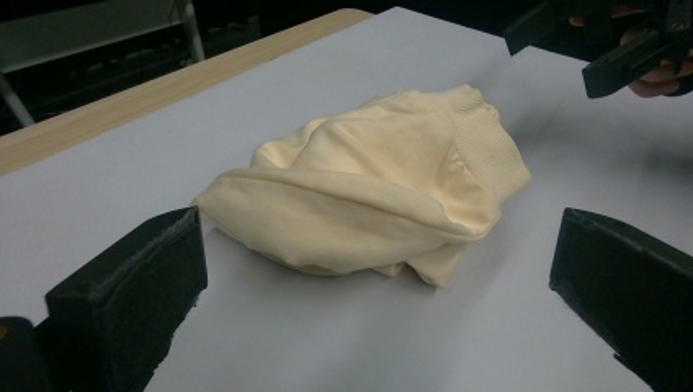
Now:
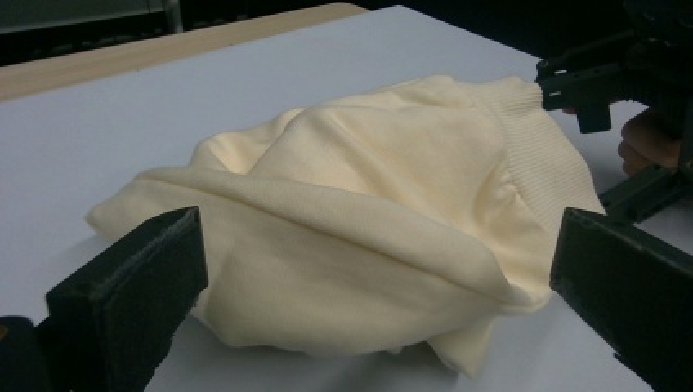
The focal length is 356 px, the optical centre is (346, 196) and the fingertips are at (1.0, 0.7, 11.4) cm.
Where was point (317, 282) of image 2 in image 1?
[337, 226]
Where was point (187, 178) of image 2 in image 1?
[256, 174]
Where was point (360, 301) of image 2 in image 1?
[363, 235]
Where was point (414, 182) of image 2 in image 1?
[394, 165]
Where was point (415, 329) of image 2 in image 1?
[397, 251]
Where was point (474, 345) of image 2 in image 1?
[443, 267]
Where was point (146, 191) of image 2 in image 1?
[230, 184]
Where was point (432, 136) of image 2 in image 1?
[404, 134]
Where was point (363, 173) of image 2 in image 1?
[361, 162]
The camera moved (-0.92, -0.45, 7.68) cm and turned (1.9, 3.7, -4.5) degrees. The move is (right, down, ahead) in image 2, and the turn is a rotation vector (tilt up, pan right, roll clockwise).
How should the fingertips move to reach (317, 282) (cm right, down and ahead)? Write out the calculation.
Match in image 1: (337, 226)
Lens distortion: small
Corrected for the turn = (337, 226) rotated by (-1.9, -3.7, 4.5) degrees = (311, 236)
Shift in y = 236 - 282 = -46 px
Pixels from centre = 236 - 196 = 40 px
Depth = (focal length × move down - pixels from centre × move ahead) / shift = (356 × (-0.45) - 40 × 7.68) / (-46) = (-160.2 - 307.2) / (-46) = -467.4 / (-46) = 10.2 cm
Right of the camera = (x - centre x) × depth / focal length = (317 - 346) × 10.2 / 356 = -0.8 cm
Down from the camera = (y - centre y) × depth / focal length = (282 - 196) × 10.2 / 356 = 2.5 cm
From the fingertips = (right, down, depth) - fingertips = (-0.8, 2.5, 10.2) - (1.0, 0.7, 11.4) = (-1.8, 1.8, -1.2) cm
Would closing now pinch that exact spot? maybe
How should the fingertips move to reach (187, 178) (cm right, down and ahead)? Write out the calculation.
Match in image 1: (256, 174)
Lens distortion: small
Corrected for the turn = (256, 174) rotated by (-1.9, -3.7, 4.5) degrees = (233, 178)
Shift in x = 233 - 187 = 46 px
Pixels from centre = 233 - 346 = -113 px
Depth = (focal length × move right - pixels from centre × move ahead) / shift = (356 × (-0.92) - (-113) × 7.68) / 46 = (-327.52 - (-867.84)) / 46 = 540.32 / 46 = 11.7 cm
Right of the camera = (x - centre x) × depth / focal length = (187 - 346) × 11.7 / 356 = -5.2 cm
Down from the camera = (y - centre y) × depth / focal length = (178 - 196) × 11.7 / 356 = -0.6 cm
From the fingertips = (right, down, depth) - fingertips = (-5.2, -0.6, 11.7) - (1.0, 0.7, 11.4) = (-6.2, -1.3, 0.3) cm
Would closing now pinch that exact spot? no
